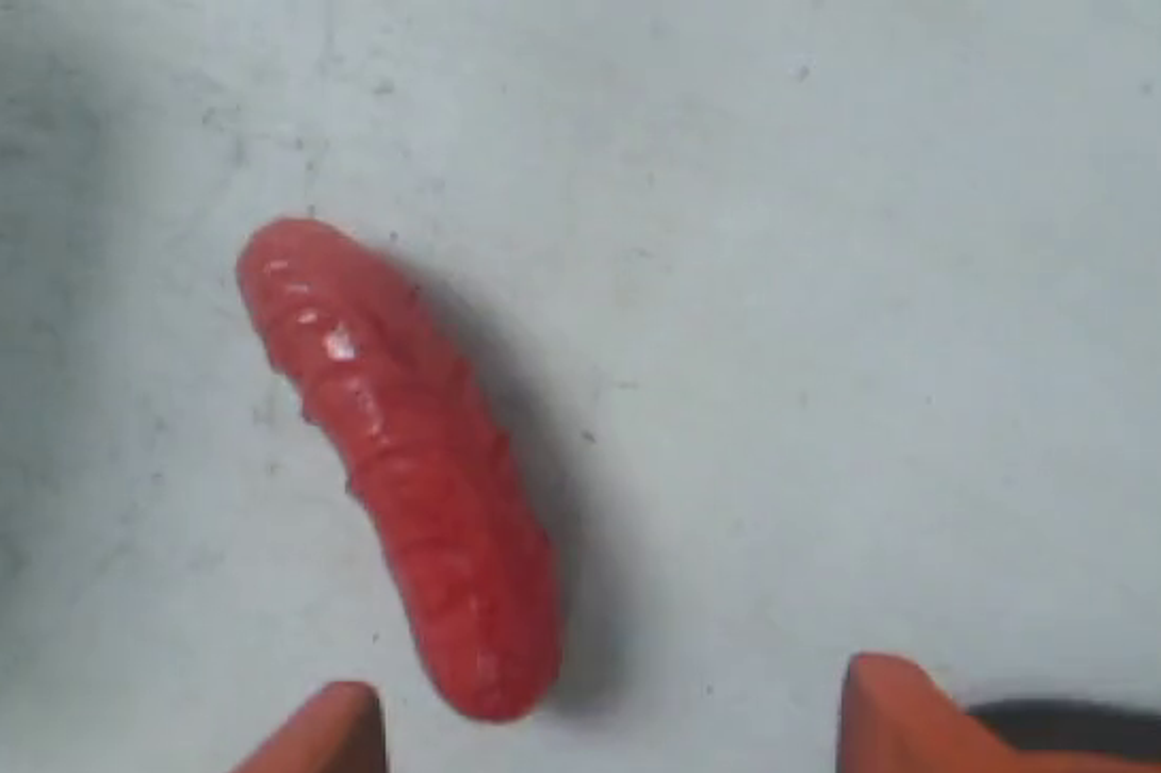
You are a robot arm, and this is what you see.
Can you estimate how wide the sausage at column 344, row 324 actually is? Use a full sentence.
To fit around the sausage at column 344, row 324, the fingers should spread 1 inch.

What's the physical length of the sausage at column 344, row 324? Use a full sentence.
In the real world, the longest dimension of the sausage at column 344, row 324 is about 3 inches.

